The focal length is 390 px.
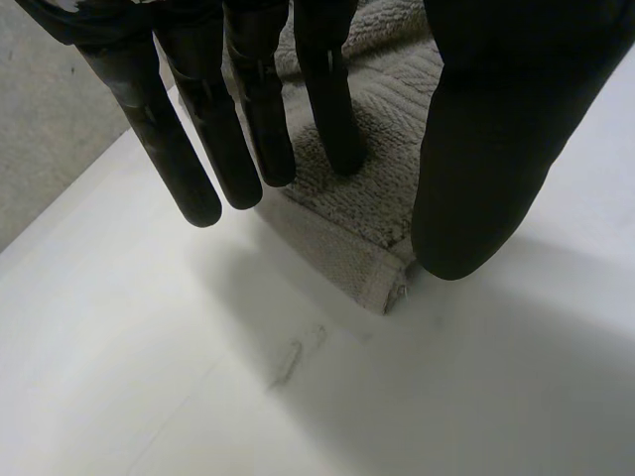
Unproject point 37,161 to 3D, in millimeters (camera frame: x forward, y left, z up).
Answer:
(534, 389, 111)

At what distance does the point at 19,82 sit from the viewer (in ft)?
1.643

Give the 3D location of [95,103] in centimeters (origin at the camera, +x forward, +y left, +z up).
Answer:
(55.5, 32.0, 19.8)

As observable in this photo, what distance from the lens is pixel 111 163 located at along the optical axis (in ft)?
1.778

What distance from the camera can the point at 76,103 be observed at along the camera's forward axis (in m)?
0.542

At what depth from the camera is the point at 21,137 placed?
517 mm

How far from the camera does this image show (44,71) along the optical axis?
51.2 cm

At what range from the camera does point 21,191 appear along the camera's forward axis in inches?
20.99

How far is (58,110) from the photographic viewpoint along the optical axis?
0.532 metres

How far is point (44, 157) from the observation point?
53.7 cm

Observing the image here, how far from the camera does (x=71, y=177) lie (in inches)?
22.12

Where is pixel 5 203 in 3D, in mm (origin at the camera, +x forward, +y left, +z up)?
(526, 427, 51)
